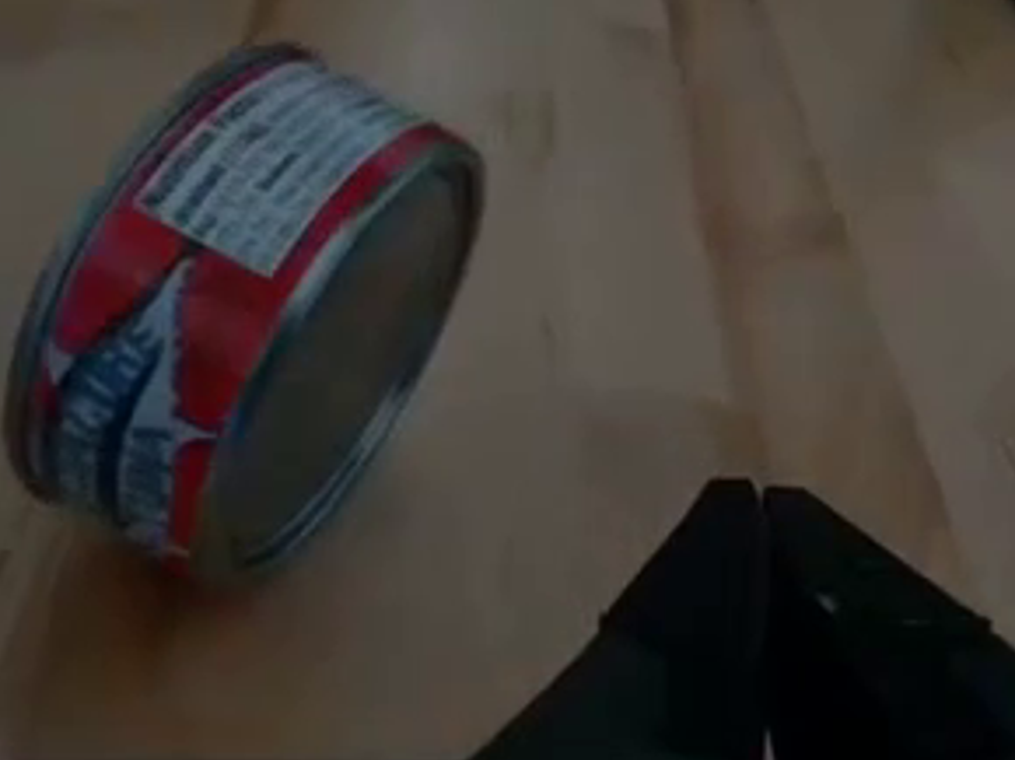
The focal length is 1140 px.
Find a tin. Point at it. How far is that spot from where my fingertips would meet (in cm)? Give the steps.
Where the fingertips would meet: pixel (778, 548), depth ≈ 11.0 cm
Tin: pixel (250, 281), depth ≈ 15.2 cm
Ahead = object depth − fingertip depth = 15.2 − 11.0 = 4.2 cm
Right of the fingertips ≈ -6.7 cm
Down from the fingertips ≈ -2.8 cm
Straight-line distance = √(ahead² + right² + down²) = √(4.2² + (-6.7)² + (-2.8)²) = 8.4 cm
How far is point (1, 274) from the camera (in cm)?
23.5
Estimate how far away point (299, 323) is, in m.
0.154
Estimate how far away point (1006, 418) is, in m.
0.308
